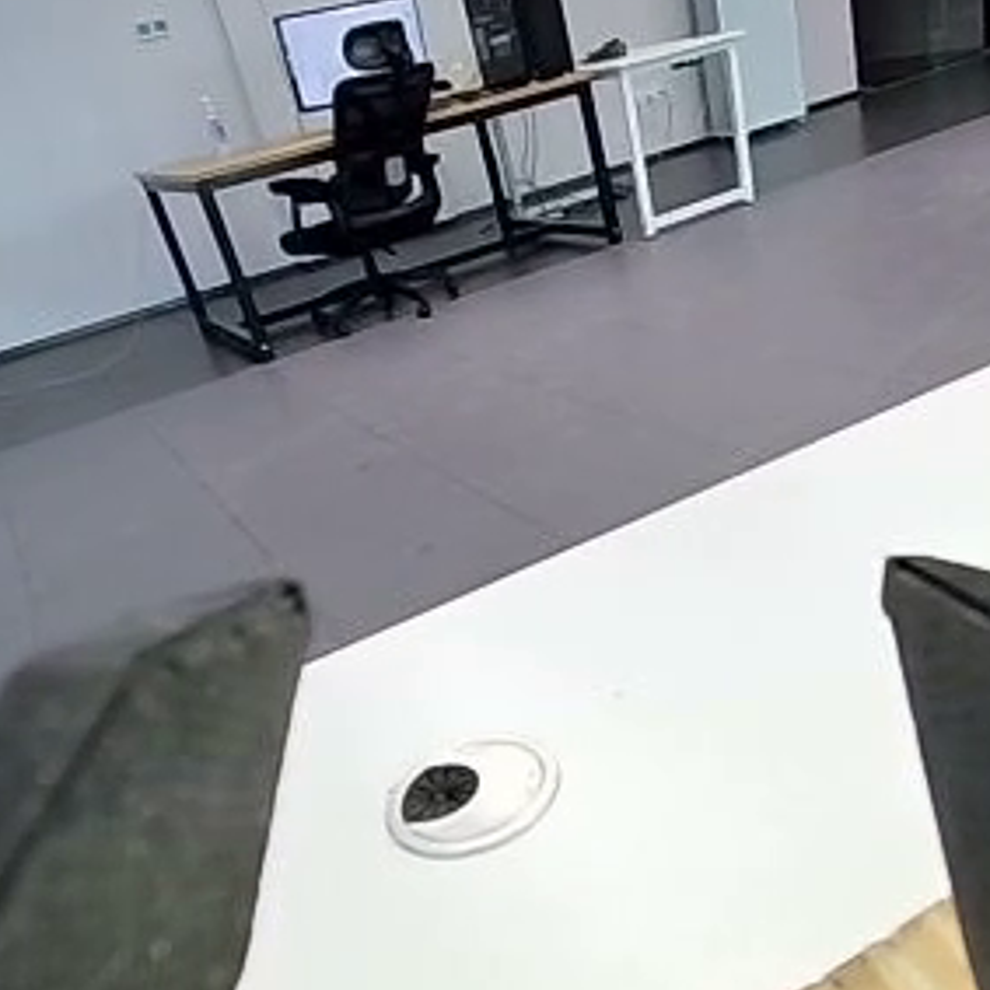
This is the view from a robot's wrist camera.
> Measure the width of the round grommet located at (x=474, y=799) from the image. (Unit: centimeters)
6.1 cm
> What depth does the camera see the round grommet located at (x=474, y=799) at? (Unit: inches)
14.7 in
